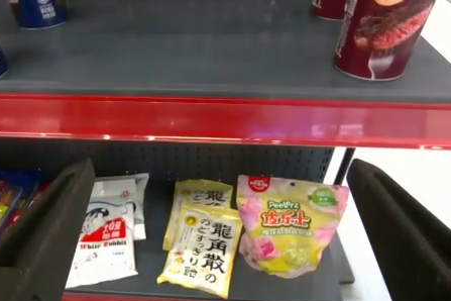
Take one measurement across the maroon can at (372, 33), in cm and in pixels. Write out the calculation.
Real span ≈ 6.3 cm
Edges: (342, 25), (415, 44)
Apparent span = √((415 - 342)² + (44 - 25)²) = 75 px
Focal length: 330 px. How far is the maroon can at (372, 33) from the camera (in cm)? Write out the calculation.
Depth = focal length · real span / apparent span = 330 · 6.3 / 75 = 27.7 cm
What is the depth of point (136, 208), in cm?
71.2
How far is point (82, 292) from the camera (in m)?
0.612
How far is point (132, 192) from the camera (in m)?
0.717
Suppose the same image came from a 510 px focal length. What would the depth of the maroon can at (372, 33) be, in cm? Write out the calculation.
Depth = focal length · real span / apparent span = 510 · 6.3 / 75 = 42.8 cm
